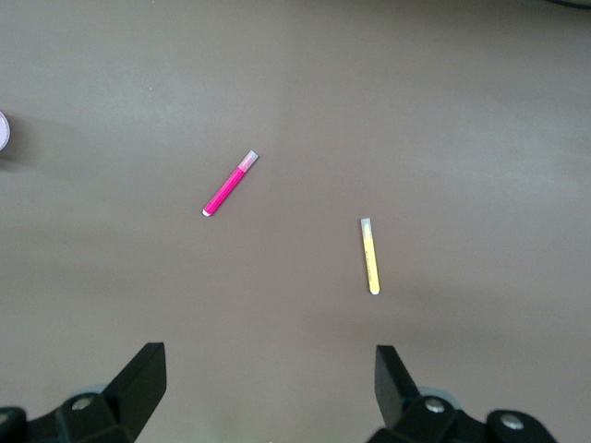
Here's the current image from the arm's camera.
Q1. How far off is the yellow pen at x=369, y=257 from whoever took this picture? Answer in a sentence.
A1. That's 0.608 m.

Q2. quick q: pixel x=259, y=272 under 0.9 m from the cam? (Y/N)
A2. Y

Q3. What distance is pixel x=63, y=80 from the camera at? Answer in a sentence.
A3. It's roughly 0.577 m from the lens.

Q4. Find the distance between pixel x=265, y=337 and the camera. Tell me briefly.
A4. Around 0.635 m.

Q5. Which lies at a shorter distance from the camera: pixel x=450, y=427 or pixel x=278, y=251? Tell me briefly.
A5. Closer: pixel x=450, y=427

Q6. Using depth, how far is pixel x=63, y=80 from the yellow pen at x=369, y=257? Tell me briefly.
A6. Roughly 0.583 m in a straight line.

